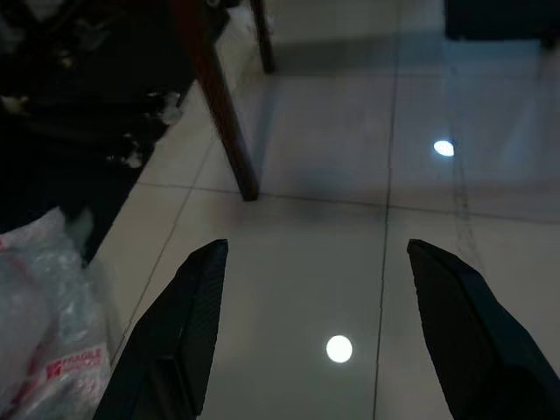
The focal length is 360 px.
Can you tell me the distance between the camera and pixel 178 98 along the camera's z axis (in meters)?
1.198

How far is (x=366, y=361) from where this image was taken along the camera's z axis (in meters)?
0.679

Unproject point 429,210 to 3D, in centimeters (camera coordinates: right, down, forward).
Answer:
(35.8, 1.5, 85.1)

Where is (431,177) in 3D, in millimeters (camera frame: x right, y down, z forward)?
(388, -69, 905)

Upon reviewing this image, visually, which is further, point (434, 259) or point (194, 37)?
point (194, 37)

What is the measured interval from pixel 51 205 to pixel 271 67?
0.849 m

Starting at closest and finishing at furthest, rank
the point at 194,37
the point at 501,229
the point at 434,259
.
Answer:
the point at 434,259 → the point at 194,37 → the point at 501,229

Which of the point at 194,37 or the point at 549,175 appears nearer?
the point at 194,37

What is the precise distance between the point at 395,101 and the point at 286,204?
19.38 inches

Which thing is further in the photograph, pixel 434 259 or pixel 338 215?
pixel 338 215

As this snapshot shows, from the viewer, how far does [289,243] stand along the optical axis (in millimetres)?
857

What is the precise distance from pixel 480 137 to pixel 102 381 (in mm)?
1068

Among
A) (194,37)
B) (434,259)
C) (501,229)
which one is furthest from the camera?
(501,229)

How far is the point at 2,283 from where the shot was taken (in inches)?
24.41

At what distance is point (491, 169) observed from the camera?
2.923ft

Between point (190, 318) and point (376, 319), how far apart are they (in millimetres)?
714

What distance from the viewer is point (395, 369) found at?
0.664 meters

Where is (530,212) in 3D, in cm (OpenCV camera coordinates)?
(57.8, 1.9, 81.2)

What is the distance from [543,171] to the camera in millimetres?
869

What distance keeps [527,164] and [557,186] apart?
3.29 inches

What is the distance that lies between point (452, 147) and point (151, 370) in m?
1.025

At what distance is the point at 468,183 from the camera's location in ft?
2.879

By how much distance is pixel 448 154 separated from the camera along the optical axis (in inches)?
36.88
